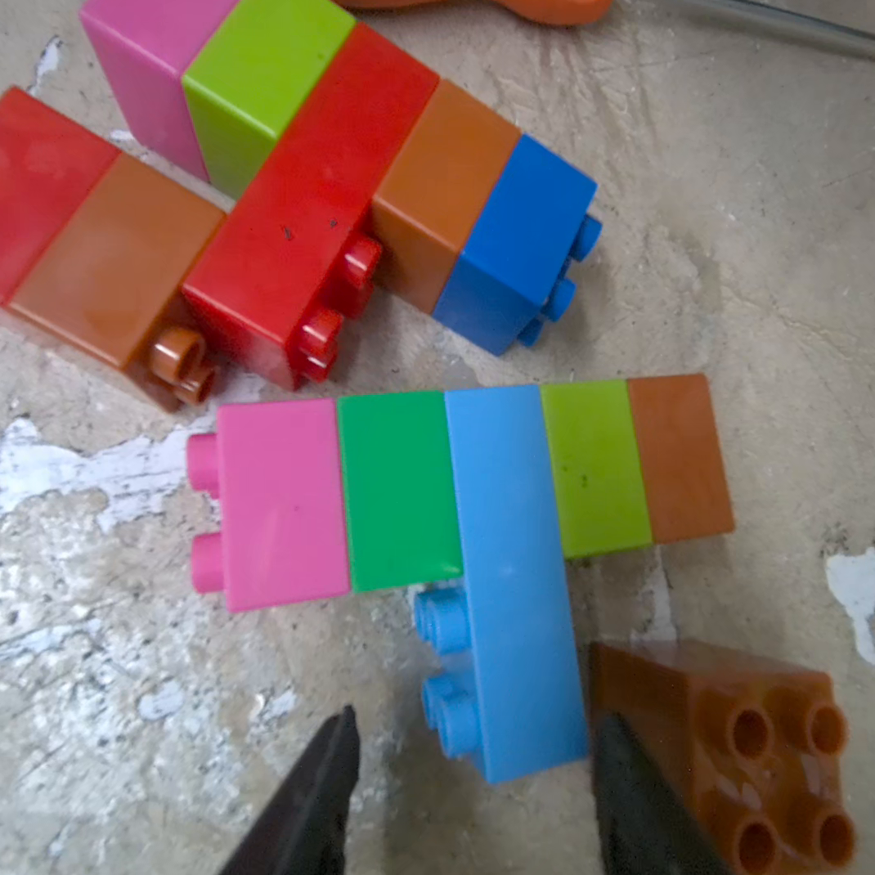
What's the sideways correction so the jaws line up with the loose orange brick near (734,751)? Roughly is fine.
4 centimetres to the right
